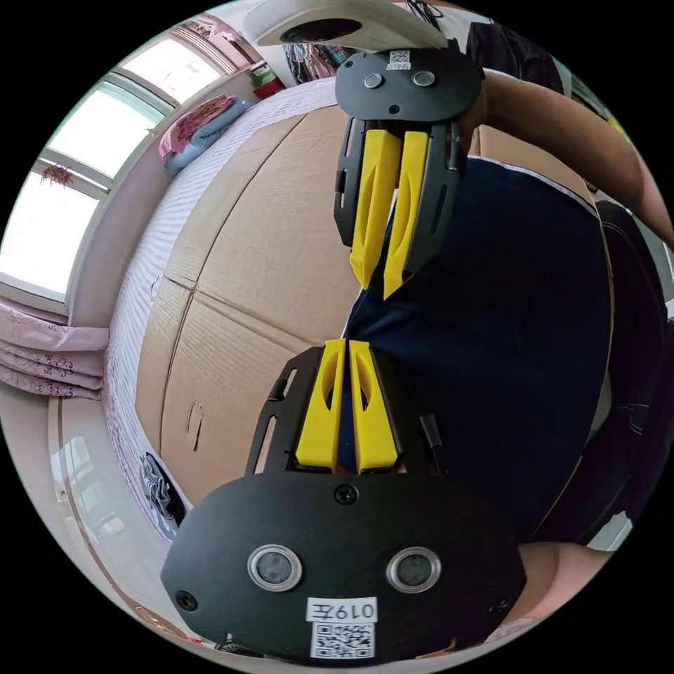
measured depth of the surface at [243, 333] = 49 centimetres
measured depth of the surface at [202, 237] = 67 centimetres
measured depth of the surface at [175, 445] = 58 centimetres
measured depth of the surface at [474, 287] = 29 centimetres
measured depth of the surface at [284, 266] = 47 centimetres
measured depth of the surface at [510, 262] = 27 centimetres
